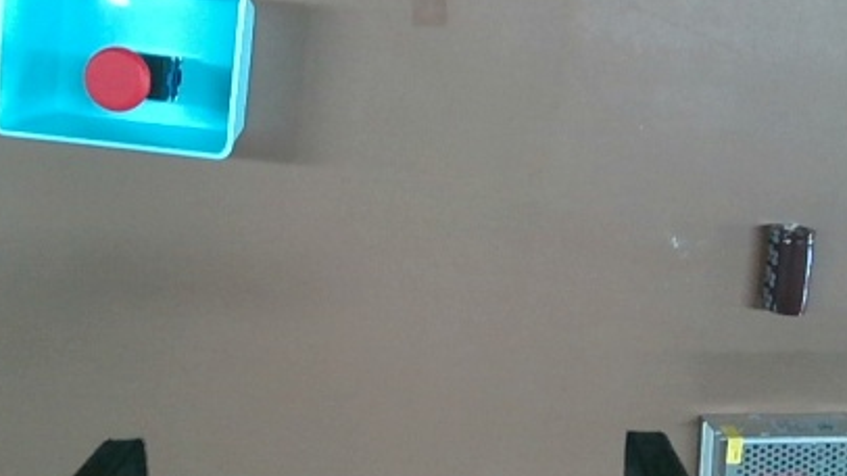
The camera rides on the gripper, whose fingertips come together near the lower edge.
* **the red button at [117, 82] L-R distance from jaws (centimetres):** left by 18
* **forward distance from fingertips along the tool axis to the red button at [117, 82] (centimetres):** 32
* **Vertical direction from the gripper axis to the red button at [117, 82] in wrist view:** up
